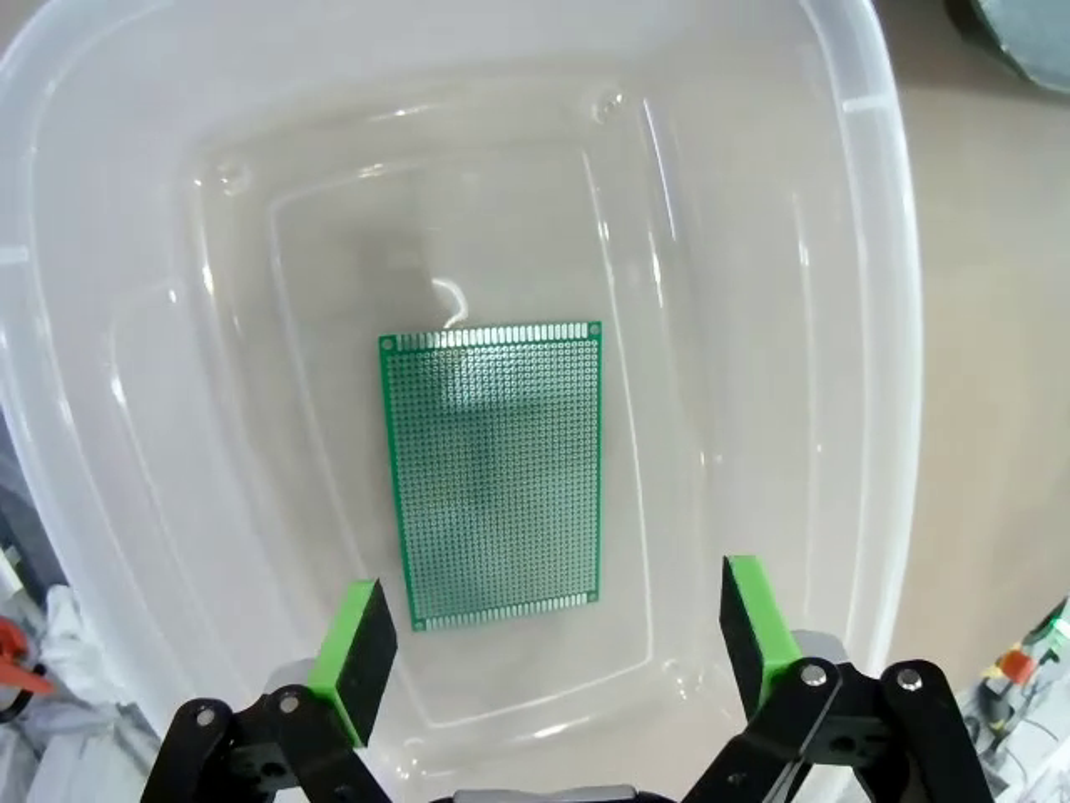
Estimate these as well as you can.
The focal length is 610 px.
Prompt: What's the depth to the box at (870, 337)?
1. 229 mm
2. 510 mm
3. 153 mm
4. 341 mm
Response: 3. 153 mm

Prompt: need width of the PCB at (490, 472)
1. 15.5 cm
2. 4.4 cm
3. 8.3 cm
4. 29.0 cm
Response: 3. 8.3 cm

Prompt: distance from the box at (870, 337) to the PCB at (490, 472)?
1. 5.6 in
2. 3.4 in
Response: 1. 5.6 in

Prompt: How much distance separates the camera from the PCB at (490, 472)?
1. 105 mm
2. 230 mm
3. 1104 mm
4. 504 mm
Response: 2. 230 mm

